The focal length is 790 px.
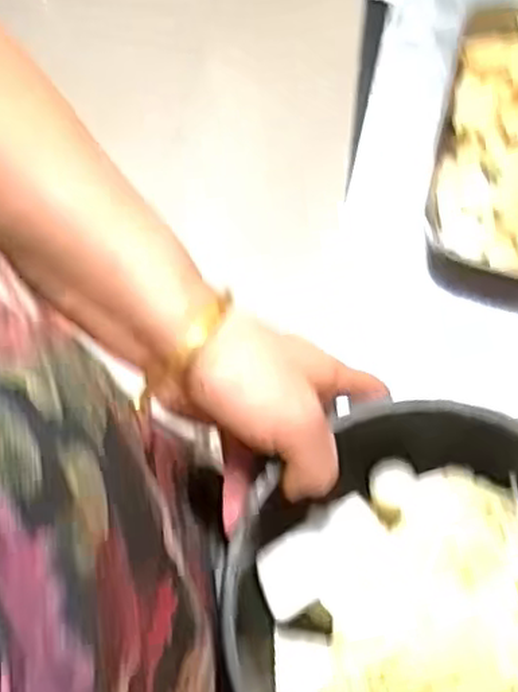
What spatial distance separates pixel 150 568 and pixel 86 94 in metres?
1.54

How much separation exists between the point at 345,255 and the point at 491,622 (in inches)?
52.73

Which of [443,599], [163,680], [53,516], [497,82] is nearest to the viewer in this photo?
[53,516]

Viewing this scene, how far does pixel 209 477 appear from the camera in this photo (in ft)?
1.51

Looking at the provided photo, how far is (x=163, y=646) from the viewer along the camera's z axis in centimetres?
25.4

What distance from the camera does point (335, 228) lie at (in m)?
1.65

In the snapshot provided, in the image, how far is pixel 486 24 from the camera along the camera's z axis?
1.694 ft

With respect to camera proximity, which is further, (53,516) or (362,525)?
(362,525)

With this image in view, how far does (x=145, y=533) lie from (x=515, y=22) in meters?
0.44

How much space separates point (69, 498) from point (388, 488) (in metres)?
0.26

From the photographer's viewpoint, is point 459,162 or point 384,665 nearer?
point 384,665

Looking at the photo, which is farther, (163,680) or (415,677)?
(415,677)

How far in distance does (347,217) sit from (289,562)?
131.6 centimetres

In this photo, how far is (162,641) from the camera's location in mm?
252

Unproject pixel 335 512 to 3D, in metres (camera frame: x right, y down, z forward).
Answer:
(0.038, 0.079, 0.395)

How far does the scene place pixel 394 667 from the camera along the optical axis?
1.194ft

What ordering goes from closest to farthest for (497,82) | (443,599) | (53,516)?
1. (53,516)
2. (443,599)
3. (497,82)

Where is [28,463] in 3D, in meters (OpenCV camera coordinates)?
(-0.045, 0.023, 0.165)

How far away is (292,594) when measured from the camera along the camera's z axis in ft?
1.24

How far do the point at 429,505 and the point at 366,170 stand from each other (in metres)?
1.24

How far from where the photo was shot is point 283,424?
13.05 inches

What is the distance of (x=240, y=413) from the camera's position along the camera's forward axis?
33.4 centimetres

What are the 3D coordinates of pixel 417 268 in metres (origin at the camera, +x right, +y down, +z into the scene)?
(0.329, -0.162, 1.608)
